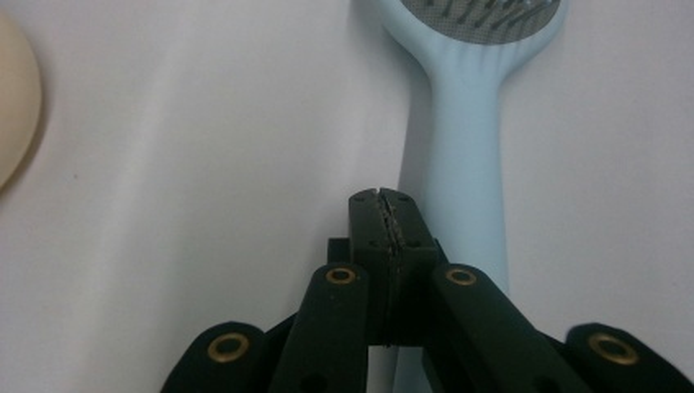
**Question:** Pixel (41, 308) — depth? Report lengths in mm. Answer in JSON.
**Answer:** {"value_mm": 121}

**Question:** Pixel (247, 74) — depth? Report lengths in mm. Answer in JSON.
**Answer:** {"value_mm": 140}

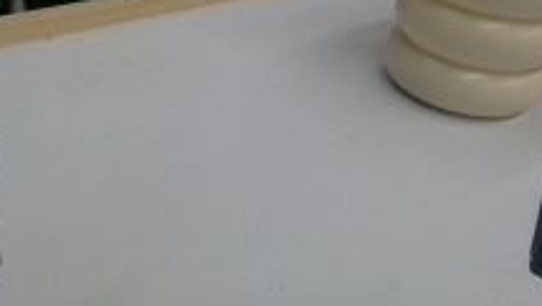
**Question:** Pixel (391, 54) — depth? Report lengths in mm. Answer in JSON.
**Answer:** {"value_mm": 364}

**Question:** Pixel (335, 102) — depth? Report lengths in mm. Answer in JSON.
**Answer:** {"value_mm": 349}

